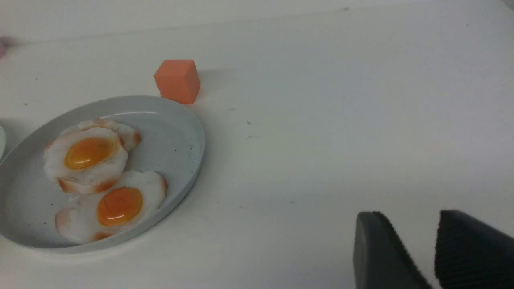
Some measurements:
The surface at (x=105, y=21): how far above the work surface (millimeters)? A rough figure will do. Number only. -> 17
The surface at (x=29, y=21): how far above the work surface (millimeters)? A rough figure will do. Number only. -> 31
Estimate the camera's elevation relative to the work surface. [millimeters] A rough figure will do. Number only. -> 232
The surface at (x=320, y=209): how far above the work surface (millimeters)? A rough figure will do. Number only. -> 0
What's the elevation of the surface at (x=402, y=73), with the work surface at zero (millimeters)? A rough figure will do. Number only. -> 0
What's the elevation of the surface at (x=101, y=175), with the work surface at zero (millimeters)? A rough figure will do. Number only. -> 19
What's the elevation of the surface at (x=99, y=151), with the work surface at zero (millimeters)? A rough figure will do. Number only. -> 20
